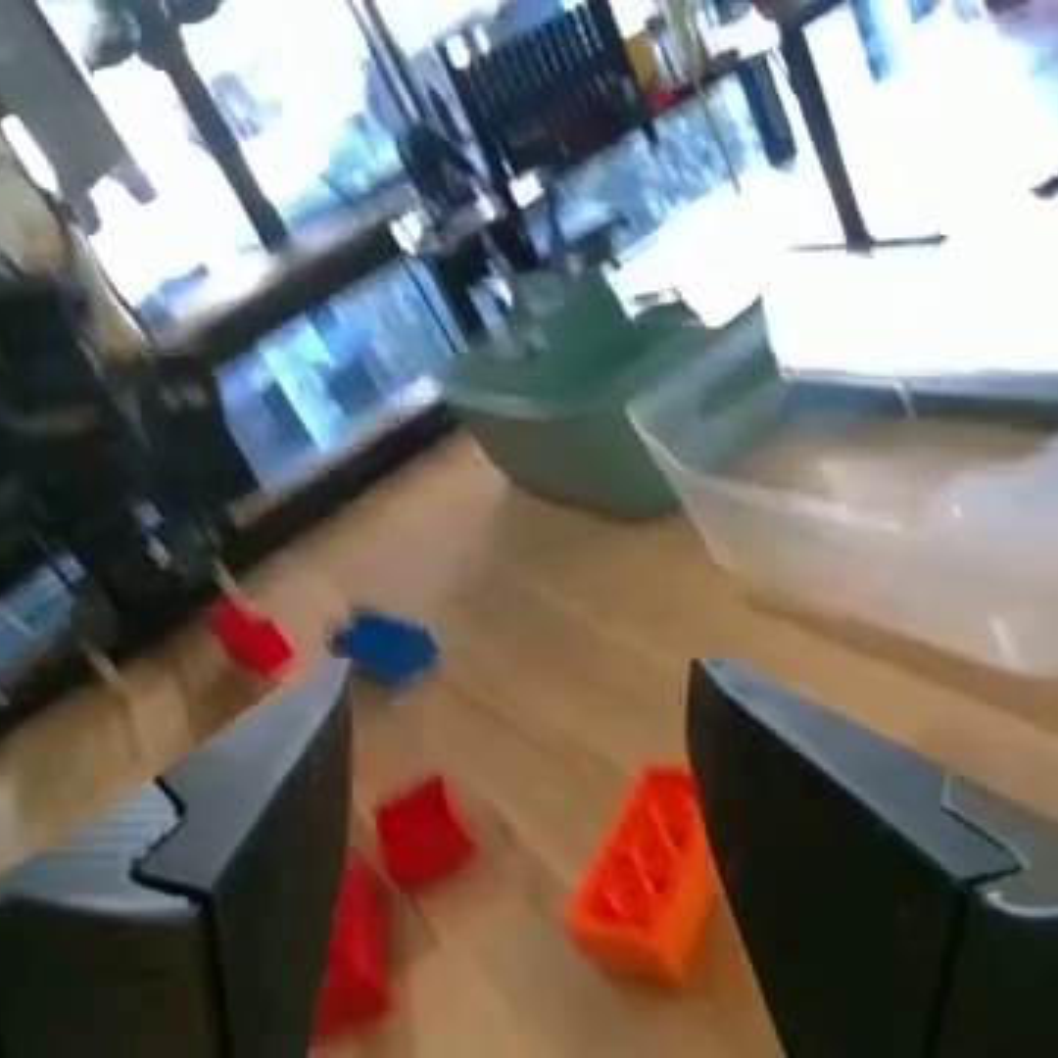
Planning a pinch grasp on the red block @ 427,841: how wide is it? Use a full sentence.
=> Side to side, the width of the red block @ 427,841 is about 3.3 centimeters.
Judging from the image, how far is the small blue block @ 386,645 from the red block @ 427,841? Use a full sentence.
=> The straight-line distance between the small blue block @ 386,645 and the red block @ 427,841 is 15.4 centimeters.
What distance is the small blue block @ 386,645 from the camera at? Use a full sentence.
=> The distance between the lens and the small blue block @ 386,645 is 48.9 centimeters.
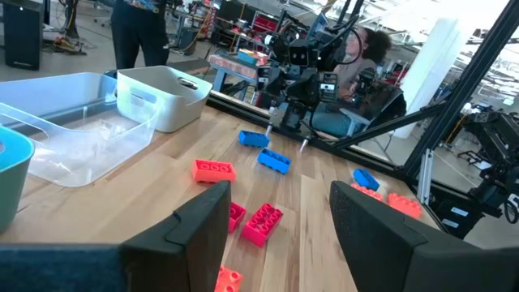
Judging from the image, how far is the orange block @ 229,276 from the red block @ 260,226? Use a full sentence.
=> The straight-line distance between the orange block @ 229,276 and the red block @ 260,226 is 9.2 centimeters.
What distance is the blue block @ 271,159 from the camera at? Use a full sentence.
=> The distance between the lens and the blue block @ 271,159 is 53.2 centimeters.
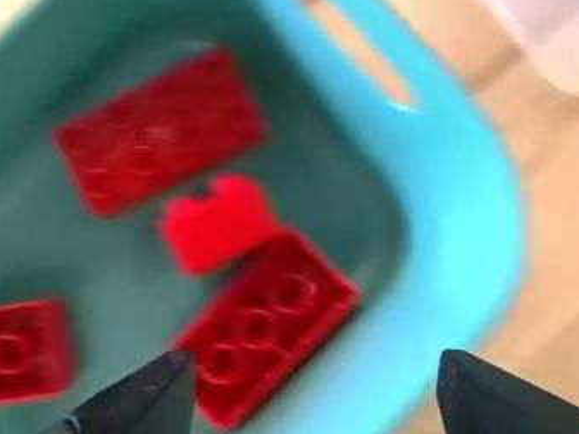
Judging from the image, how far is the small red studded plastic brick @ 9,338 from the red block @ 178,123? Use a full sentence.
=> The straight-line distance between the small red studded plastic brick @ 9,338 and the red block @ 178,123 is 9.0 centimeters.
What distance is the small red studded plastic brick @ 9,338 from the camera at? Use a full sentence.
=> The distance between the lens and the small red studded plastic brick @ 9,338 is 18.1 centimeters.
